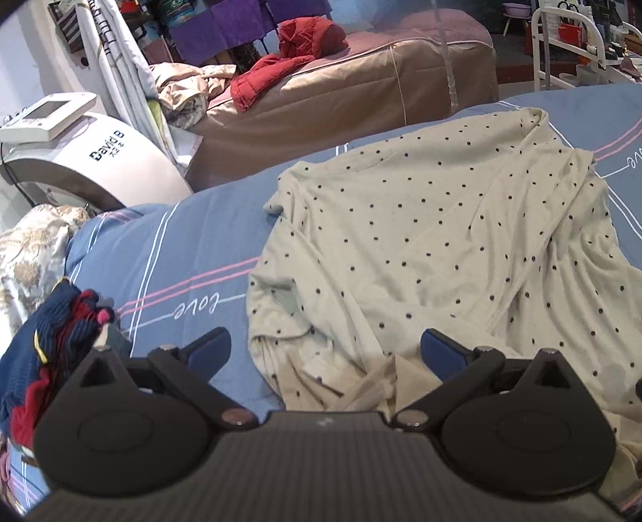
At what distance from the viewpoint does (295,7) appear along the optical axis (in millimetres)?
1297

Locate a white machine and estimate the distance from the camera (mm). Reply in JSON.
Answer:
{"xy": [88, 160], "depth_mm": 597}

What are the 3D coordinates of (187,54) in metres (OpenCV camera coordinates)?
(-0.879, -1.309, 1.434)

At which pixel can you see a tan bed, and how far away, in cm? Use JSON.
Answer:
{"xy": [341, 88], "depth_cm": 87.9}

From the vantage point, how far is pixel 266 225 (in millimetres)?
352

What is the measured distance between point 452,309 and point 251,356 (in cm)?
17.2

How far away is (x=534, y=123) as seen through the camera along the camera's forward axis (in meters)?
0.272

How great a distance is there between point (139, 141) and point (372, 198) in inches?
34.89

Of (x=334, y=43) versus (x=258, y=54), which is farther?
(x=258, y=54)

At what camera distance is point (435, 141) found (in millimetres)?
313

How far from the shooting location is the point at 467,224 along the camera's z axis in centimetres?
25.5

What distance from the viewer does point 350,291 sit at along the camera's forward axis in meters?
0.247

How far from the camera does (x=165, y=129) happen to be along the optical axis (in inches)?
34.72

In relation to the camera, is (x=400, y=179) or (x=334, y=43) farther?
(x=334, y=43)

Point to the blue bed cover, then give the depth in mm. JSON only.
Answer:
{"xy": [180, 257], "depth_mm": 372}

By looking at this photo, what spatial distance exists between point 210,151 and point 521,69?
2.294 m

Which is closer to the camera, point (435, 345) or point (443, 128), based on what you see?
point (435, 345)

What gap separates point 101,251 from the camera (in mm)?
475

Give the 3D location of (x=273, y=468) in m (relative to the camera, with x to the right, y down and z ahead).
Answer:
(-0.009, 0.040, 0.045)

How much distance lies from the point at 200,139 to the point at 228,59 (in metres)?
1.013
